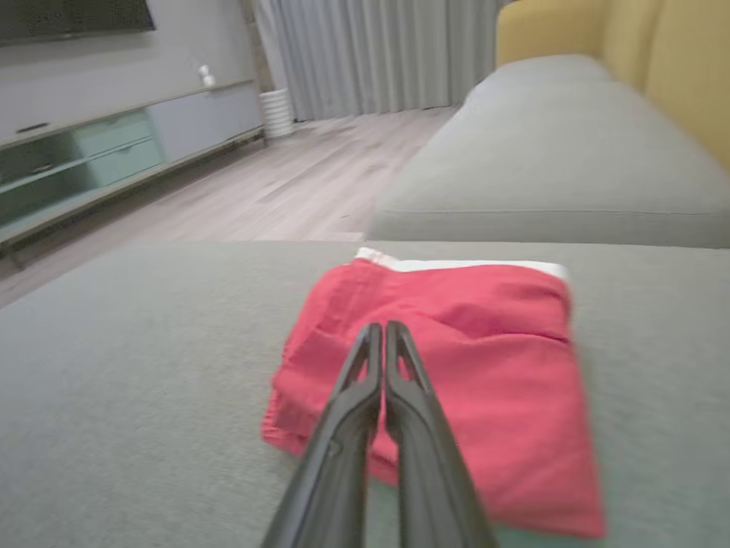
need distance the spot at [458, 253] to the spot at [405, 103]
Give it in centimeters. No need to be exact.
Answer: 378 cm
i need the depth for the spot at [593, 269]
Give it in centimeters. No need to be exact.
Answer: I'd say 30 cm.
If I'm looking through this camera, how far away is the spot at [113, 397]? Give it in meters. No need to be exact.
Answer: Approximately 0.27 m.
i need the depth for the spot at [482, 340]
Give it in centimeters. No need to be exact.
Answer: 18 cm from the camera.
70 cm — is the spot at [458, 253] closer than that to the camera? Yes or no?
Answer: yes
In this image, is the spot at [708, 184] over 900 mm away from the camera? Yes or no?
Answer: no
